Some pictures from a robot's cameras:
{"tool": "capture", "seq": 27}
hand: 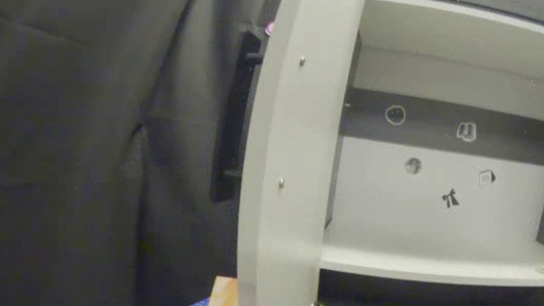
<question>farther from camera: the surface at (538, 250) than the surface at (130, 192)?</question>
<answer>No</answer>
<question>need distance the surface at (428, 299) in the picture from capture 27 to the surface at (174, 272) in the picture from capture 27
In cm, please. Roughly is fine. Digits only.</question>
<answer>74</answer>
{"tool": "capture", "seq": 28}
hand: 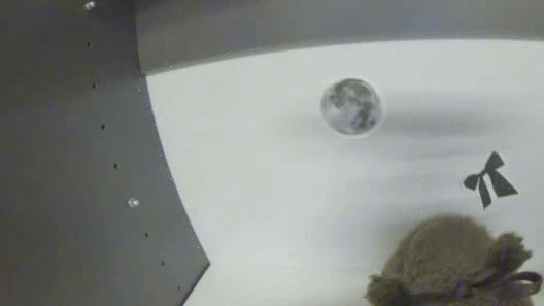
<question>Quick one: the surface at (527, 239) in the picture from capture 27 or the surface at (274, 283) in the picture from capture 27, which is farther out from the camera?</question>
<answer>surface at (527, 239) in the picture from capture 27</answer>
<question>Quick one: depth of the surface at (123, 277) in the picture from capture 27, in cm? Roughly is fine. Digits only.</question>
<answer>87</answer>
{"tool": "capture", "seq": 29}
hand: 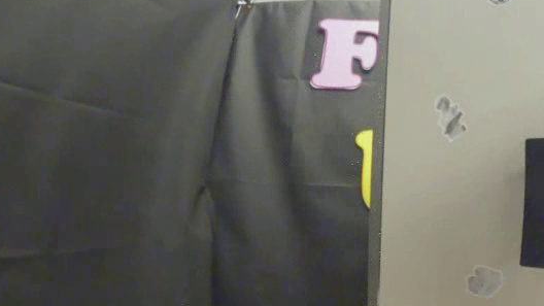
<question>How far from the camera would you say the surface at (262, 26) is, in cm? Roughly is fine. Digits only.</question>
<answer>123</answer>
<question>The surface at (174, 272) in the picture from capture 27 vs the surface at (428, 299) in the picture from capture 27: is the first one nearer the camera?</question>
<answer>No</answer>
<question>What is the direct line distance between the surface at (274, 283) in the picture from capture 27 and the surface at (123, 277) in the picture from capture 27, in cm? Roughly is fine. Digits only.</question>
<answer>84</answer>
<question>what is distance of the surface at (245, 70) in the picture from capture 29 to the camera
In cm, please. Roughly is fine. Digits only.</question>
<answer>117</answer>
